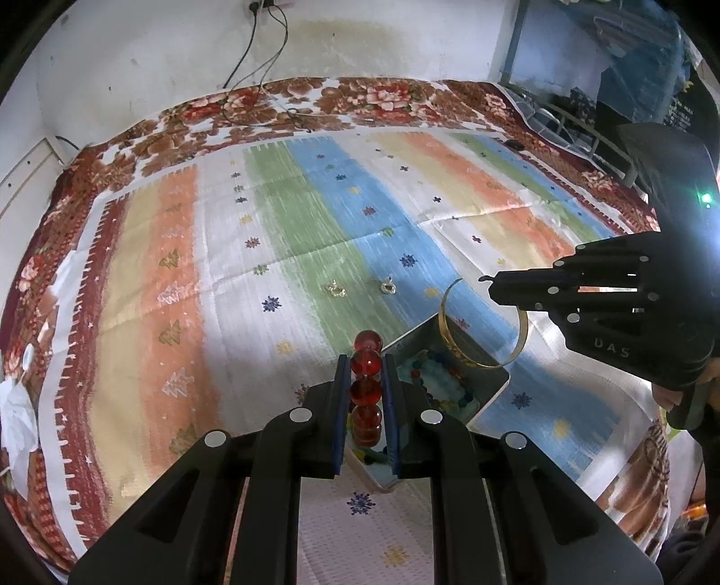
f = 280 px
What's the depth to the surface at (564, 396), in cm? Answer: Roughly 23.9 centimetres from the viewpoint.
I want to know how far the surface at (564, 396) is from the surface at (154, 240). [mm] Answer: 635 millimetres or so.
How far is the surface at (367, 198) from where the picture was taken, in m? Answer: I'd estimate 0.463 metres.
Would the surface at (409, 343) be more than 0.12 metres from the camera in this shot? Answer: Yes.
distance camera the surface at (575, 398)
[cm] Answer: 23.3 centimetres or so.
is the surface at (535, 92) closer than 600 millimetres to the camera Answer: No.
